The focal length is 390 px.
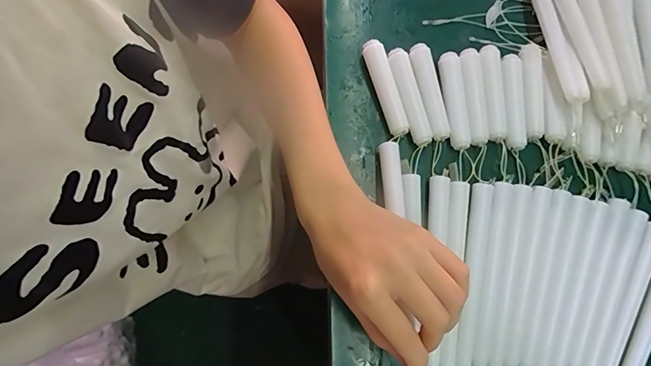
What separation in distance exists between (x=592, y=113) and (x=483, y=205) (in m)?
0.137

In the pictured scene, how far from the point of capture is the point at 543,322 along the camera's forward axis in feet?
1.021

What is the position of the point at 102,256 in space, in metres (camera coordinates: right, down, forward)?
(-0.151, 0.050, 0.264)

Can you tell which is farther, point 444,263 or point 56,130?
point 444,263

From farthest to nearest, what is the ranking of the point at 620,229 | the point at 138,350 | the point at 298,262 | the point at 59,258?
the point at 138,350
the point at 298,262
the point at 620,229
the point at 59,258

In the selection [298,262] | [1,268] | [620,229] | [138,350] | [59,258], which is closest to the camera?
[1,268]

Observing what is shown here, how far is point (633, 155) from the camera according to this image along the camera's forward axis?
0.354 m

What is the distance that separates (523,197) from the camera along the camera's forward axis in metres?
0.334

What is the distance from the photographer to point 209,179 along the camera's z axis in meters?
0.379

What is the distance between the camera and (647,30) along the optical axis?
35.9cm

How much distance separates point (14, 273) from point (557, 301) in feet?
1.220

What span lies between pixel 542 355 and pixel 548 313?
0.033 m

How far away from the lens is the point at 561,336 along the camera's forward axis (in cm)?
30.9

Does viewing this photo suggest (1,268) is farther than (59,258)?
No

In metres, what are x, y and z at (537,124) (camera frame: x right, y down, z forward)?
(0.193, -0.053, 0.353)

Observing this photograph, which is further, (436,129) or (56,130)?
(436,129)

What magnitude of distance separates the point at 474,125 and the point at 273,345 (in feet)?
2.882

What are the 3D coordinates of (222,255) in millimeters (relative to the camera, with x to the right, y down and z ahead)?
(-138, 98, 523)

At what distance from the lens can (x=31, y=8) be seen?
17.4 cm

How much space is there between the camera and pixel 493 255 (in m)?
0.322

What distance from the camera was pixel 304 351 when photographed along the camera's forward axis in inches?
40.51

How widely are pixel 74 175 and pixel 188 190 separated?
13.7 centimetres

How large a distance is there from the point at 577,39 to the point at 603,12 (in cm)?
2.9
